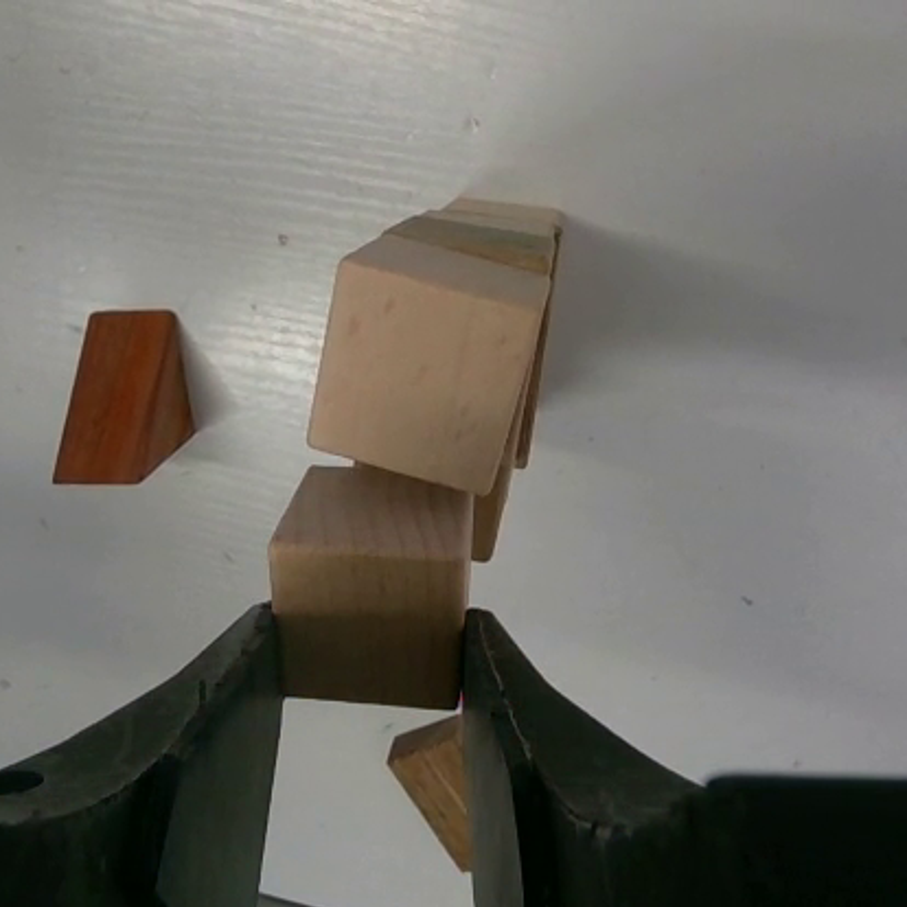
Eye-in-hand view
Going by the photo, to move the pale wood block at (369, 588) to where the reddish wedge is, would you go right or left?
Left
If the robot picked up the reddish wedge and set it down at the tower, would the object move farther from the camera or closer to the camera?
Closer
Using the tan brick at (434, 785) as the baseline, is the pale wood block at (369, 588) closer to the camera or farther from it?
Closer
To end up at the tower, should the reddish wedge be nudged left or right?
Right
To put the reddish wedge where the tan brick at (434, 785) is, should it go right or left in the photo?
Right
